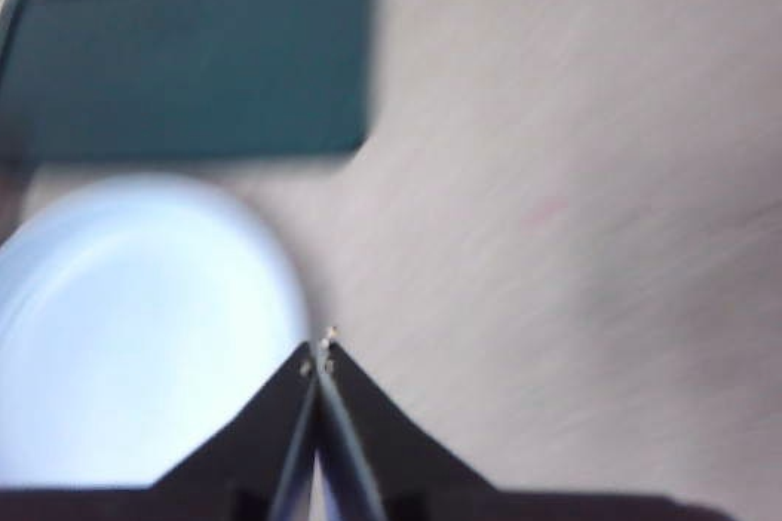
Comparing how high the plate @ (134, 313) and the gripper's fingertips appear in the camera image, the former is higher.
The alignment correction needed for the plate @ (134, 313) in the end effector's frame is 100mm to the left and 101mm down.
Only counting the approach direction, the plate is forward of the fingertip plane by 217mm.
